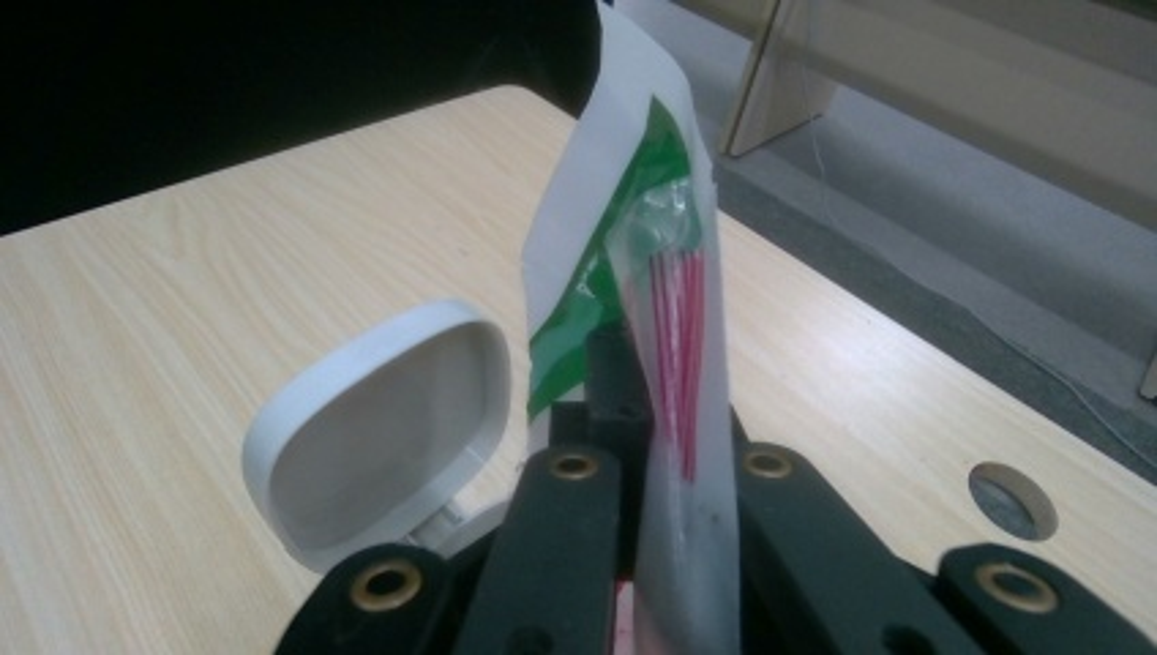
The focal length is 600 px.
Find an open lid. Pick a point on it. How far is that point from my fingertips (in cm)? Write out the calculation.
Where the fingertips would meet: at (624, 362), depth ~ 11.2 cm
Open lid: at (375, 438), depth ~ 15.5 cm
Ahead = object depth - fingertip depth = 15.5 - 11.2 = 4.3 cm
Right of the fingertips ~ -6.2 cm
Down from the fingertips ~ 2.2 cm
Total distance = sqrt(ahead**2 + right**2 + down**2) = sqrt(4.3**2 + (-6.2)**2 + 2.2**2) = 7.9 cm
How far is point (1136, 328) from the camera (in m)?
1.52
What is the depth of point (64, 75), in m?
0.69
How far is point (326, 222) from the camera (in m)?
0.43
